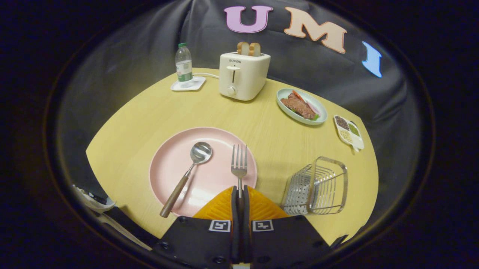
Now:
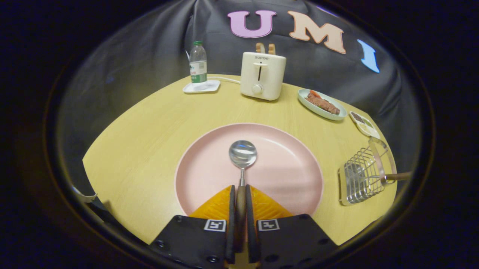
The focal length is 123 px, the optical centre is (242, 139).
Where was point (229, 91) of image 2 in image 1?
[212, 89]
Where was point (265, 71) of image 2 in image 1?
[238, 74]
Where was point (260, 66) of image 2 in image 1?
[233, 70]
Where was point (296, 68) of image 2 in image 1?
[290, 64]
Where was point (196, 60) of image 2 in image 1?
[181, 61]
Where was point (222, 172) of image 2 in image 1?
[183, 166]
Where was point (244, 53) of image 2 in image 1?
[221, 56]
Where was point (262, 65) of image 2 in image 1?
[234, 69]
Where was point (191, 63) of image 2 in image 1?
[177, 64]
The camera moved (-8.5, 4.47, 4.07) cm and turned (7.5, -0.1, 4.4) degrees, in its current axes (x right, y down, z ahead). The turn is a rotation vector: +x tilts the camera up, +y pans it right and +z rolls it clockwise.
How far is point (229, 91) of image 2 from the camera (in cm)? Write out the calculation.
Same point in image 1: (212, 89)
Lens distortion: too large to triangulate
Depth by eye: about 40.2 cm
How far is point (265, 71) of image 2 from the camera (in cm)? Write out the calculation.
Same point in image 1: (238, 74)
Lens distortion: too large to triangulate
Depth by eye: about 27.8 cm
